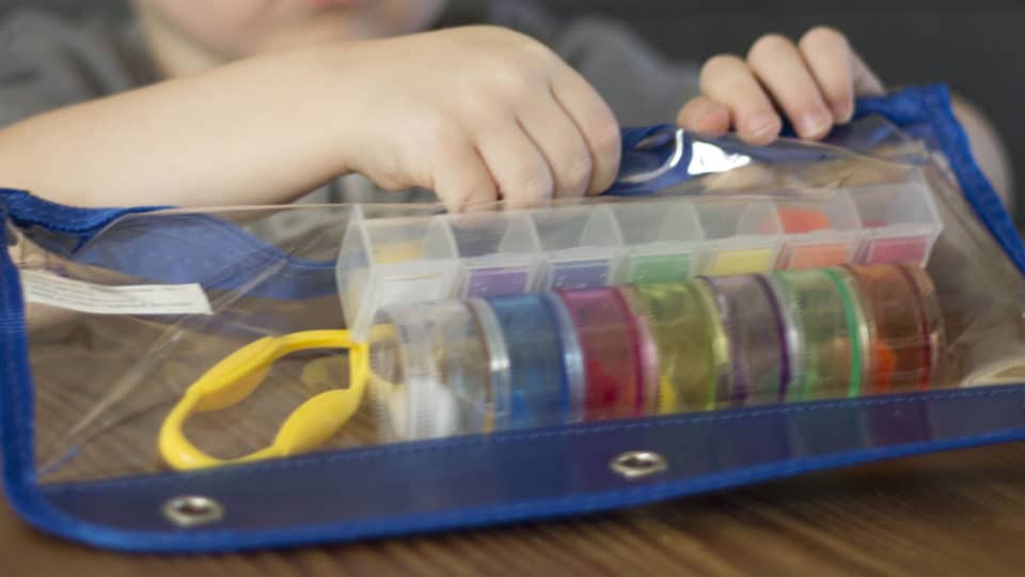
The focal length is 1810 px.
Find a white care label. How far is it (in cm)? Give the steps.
Location: (113, 296)
Endpoints: (21, 285), (209, 305)
Apparent span = √((209 − 21)² + (305 − 285)²) = 189 px
Physical span ≈ 4.8 cm
Distance = focal length × physical span / apparent span = 1810 × 4.8 / 189 = 46.0 cm
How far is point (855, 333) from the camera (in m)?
0.44
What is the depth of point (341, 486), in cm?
38.9
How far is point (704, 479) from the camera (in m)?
0.40
